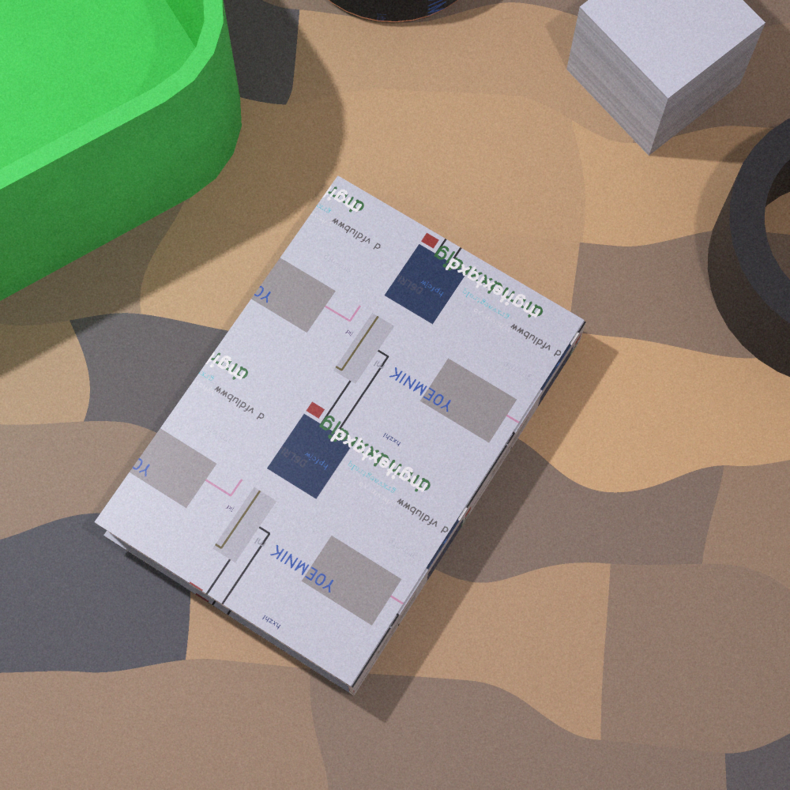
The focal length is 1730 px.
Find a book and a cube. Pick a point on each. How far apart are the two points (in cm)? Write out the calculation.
Book: at (342, 433), depth ≈ 67.2 cm
Cube: at (661, 60), depth ≈ 68.8 cm
Difference across the image ≈ 19.4 cm
Depth difference = 68.8 − 67.2 = 1.6 cm
Distance = √(difference across the image² + depth difference²) = √(19.4² + 1.6²) = 19.5 cm
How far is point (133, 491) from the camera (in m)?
0.664
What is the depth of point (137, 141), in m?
0.658
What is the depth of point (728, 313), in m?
0.702
